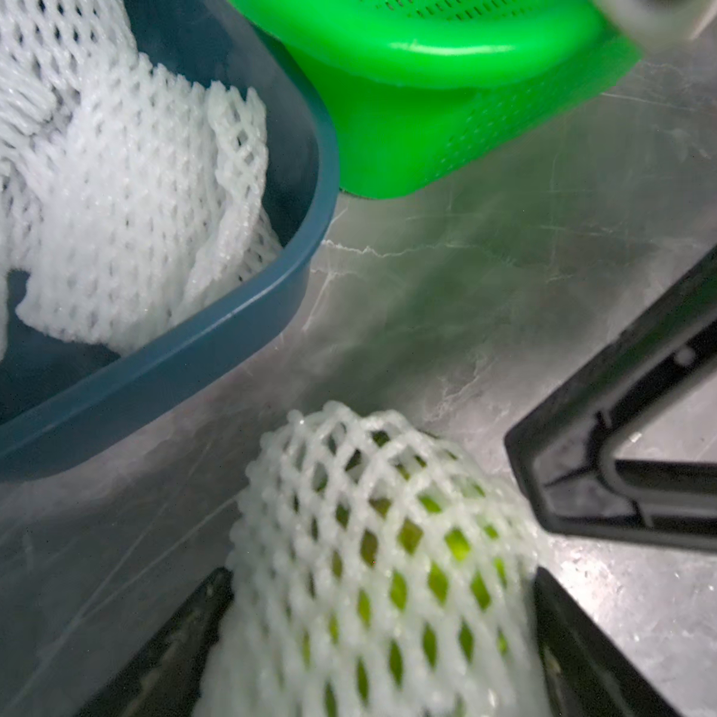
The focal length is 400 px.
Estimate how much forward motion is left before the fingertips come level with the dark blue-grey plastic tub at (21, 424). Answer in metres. 0.008 metres
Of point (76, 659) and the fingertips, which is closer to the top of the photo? The fingertips
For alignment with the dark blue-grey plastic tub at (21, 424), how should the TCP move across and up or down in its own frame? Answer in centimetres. Left by 7.8 centimetres and up by 3.9 centimetres
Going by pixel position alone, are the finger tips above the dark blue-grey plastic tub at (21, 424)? No
